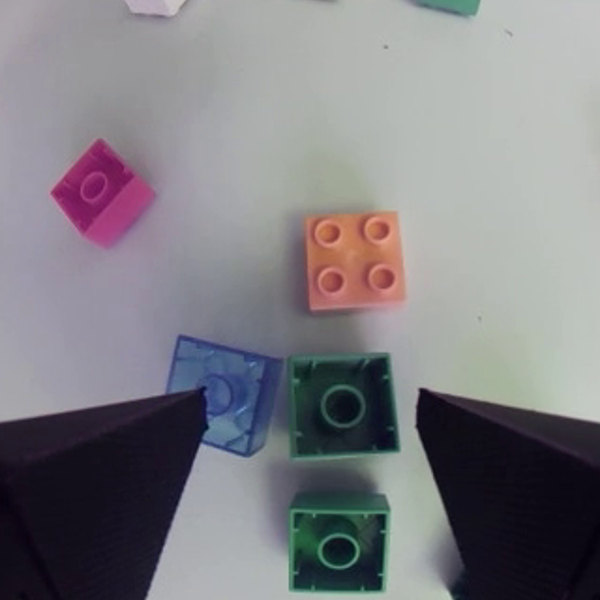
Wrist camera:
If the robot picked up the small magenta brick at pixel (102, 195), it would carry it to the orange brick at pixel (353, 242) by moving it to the right in the frame.
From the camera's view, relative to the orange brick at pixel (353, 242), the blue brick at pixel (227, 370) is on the left.
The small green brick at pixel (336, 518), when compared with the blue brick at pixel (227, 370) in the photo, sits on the right.
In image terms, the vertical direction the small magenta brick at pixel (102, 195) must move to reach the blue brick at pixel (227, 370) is down.
